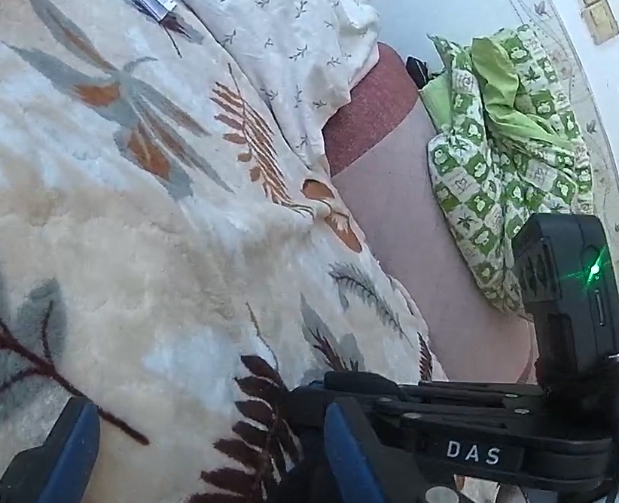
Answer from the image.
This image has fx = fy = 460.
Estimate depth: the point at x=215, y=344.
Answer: around 7.2 in
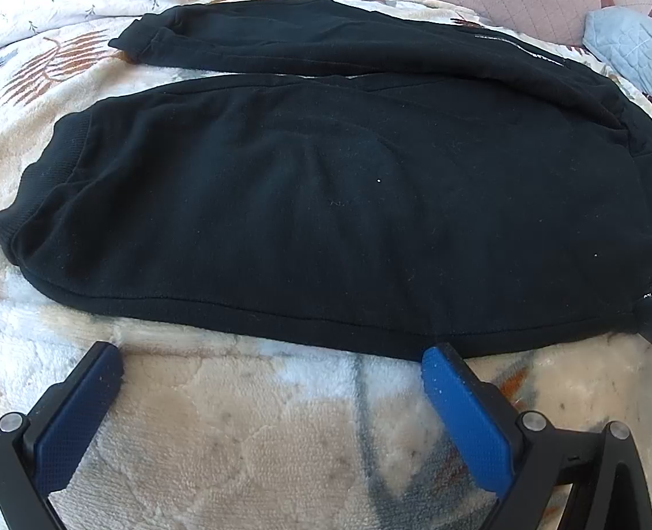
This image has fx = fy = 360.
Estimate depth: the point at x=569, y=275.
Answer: around 5.3 in
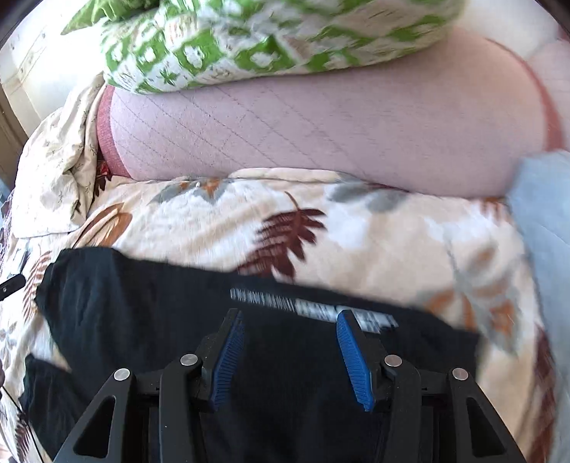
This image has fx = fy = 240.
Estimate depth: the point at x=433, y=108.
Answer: around 7.2 in
